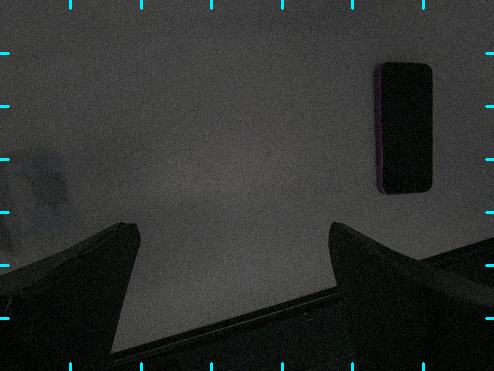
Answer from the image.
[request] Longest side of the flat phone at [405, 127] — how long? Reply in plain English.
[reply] It's 15 centimeters long.
